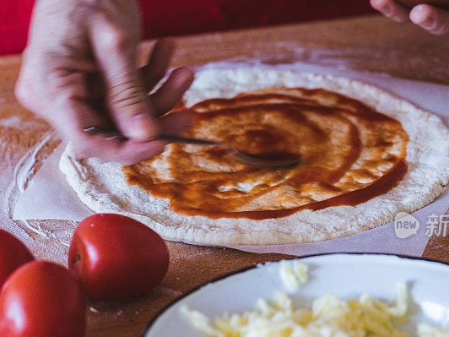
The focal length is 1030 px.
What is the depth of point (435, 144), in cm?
81.2
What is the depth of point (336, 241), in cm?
70.4
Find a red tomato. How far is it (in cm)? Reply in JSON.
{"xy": [40, 317], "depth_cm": 56.1}
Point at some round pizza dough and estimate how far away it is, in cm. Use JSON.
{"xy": [299, 225], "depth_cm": 71.3}
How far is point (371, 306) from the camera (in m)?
0.576
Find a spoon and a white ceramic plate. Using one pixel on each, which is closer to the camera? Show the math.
Spoon: at (233, 152), depth ≈ 81.6 cm
White ceramic plate: at (347, 284), depth ≈ 59.5 cm
Depths: 59.5 < 81.6
Closer: white ceramic plate
